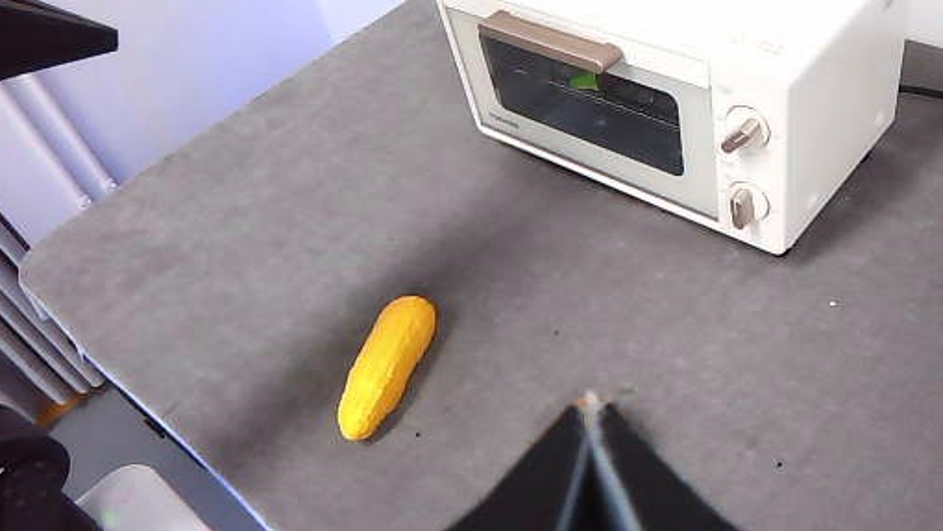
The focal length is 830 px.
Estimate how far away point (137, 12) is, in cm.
146.1
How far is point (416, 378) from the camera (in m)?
0.69
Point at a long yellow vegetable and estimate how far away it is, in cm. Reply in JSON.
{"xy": [389, 363], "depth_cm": 66.3}
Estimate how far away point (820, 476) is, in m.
0.59
